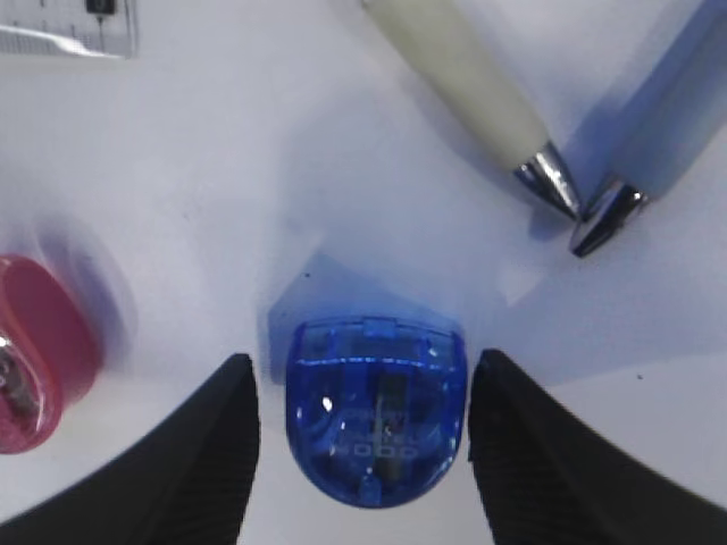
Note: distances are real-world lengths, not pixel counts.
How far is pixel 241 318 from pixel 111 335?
3.1 centimetres

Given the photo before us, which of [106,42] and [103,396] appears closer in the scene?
[106,42]

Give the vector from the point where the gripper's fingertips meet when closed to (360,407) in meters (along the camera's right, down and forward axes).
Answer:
(0.000, 0.005, -0.012)

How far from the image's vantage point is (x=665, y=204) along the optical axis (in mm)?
110

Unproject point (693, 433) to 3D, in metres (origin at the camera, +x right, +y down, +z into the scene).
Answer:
(0.076, 0.042, 0.130)

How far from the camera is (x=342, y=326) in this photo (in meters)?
0.115

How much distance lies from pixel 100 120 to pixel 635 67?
4.01 inches

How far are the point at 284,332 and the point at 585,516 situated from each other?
78 millimetres

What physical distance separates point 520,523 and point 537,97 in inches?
2.91

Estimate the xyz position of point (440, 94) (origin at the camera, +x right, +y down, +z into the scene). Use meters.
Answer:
(0.013, -0.027, 0.098)

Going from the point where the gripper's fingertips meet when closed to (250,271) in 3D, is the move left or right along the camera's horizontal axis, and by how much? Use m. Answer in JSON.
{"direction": "left", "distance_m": 0.024}

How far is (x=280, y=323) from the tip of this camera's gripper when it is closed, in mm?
21

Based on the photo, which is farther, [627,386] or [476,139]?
[627,386]

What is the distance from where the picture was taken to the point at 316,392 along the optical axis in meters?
0.109

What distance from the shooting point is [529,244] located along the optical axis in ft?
0.379

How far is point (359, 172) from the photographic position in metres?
0.112

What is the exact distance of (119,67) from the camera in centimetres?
10.7

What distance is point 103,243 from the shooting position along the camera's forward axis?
0.122 metres

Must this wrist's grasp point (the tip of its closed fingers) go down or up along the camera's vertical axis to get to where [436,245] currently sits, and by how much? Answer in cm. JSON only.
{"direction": "up", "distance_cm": 2.6}

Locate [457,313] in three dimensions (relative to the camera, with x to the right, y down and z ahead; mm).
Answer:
(20, 14, 123)

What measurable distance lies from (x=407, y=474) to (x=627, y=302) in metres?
0.058

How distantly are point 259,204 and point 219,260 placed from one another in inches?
0.64

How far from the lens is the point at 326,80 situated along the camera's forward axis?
4.16 inches

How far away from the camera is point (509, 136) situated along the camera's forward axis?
0.097m

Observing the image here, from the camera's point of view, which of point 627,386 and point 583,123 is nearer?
point 583,123
